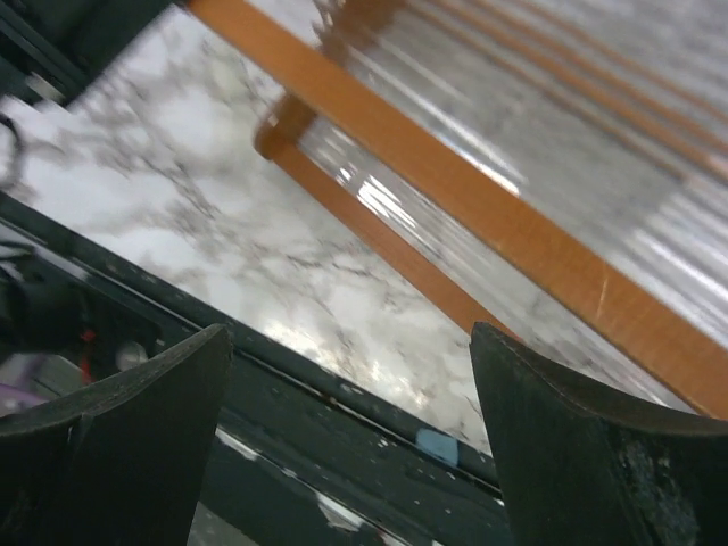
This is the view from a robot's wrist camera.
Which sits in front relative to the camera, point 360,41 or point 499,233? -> Point 499,233.
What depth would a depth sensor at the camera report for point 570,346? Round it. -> 29 centimetres.
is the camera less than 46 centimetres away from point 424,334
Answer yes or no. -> Yes.
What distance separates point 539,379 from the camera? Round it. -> 9 centimetres.
